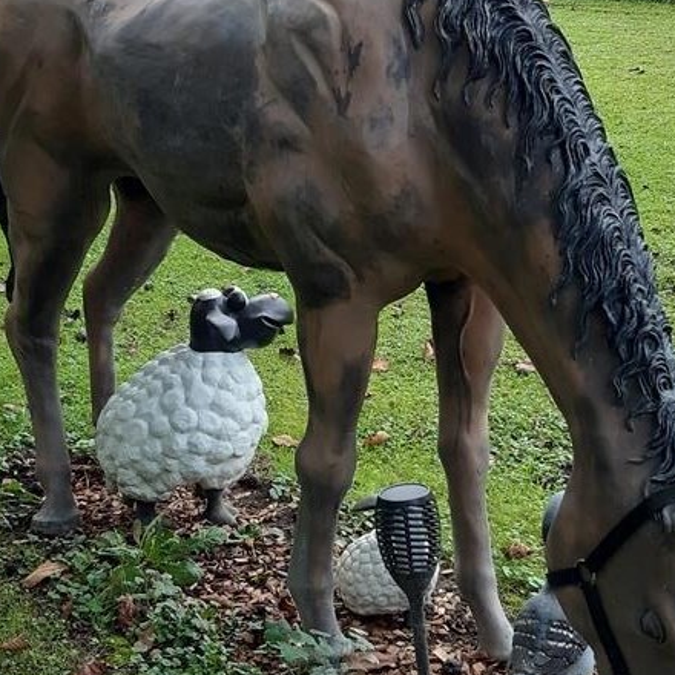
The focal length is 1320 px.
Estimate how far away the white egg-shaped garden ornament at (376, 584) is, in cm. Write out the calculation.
Endpoints: (344, 548), (428, 599)
Actual span ≈ 30.8 cm
Span in the image = √((428 - 344)² + (599 - 548)²) = 98 px
Depth = focal length · actual span / span in the image = 1320 · 30.8 / 98 = 414.9 cm
